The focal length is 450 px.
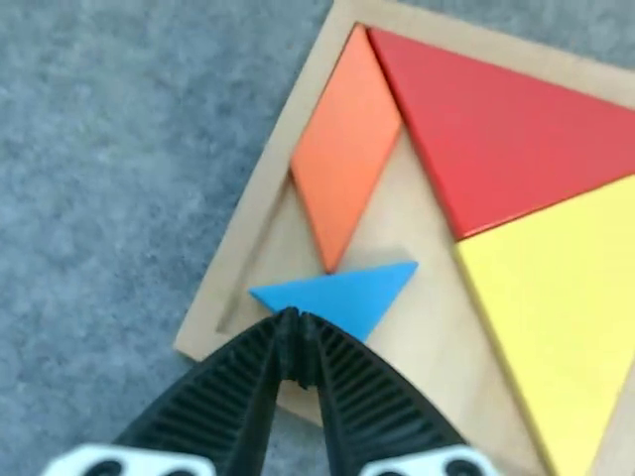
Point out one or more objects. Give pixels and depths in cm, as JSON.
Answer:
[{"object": "blue triangle", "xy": [342, 292], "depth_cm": 12.3}, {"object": "large red triangle", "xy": [506, 128], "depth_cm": 12.2}, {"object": "tray", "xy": [268, 187], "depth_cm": 13.2}, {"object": "orange parallelogram", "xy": [344, 150], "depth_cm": 12.9}, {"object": "large yellow triangle", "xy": [555, 317], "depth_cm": 11.4}]

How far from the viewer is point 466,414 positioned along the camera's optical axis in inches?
4.74

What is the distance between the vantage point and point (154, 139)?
15.0 cm

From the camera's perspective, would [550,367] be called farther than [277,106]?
No

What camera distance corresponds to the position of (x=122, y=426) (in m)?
0.137

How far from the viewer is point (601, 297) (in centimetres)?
11.3

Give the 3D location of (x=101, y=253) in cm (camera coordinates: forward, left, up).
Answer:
(14.7, 7.4, -0.5)

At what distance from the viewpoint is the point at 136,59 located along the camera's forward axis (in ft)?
0.509

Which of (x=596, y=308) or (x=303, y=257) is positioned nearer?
(x=596, y=308)

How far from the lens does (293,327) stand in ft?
0.373

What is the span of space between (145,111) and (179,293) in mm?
63

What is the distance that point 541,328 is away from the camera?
114 millimetres

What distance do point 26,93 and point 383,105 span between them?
0.129 meters

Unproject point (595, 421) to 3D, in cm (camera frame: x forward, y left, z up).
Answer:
(11.0, -6.6, -4.5)

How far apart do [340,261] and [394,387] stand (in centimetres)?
4.6

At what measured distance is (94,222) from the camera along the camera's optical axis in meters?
0.149

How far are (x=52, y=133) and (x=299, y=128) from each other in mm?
90

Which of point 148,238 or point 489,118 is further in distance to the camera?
point 148,238
